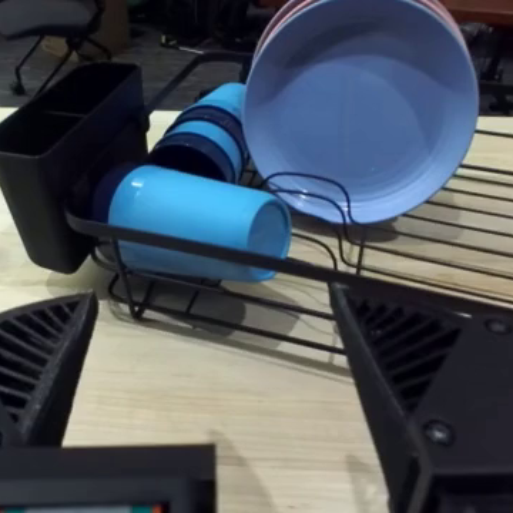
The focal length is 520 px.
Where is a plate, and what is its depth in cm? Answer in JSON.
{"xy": [361, 113], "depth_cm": 41.7}
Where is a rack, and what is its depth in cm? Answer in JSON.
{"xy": [455, 234], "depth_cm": 45.3}
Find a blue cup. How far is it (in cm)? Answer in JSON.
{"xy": [174, 204], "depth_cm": 32.0}
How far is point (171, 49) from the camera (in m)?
3.219
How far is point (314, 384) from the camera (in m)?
0.336
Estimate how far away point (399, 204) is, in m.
0.418
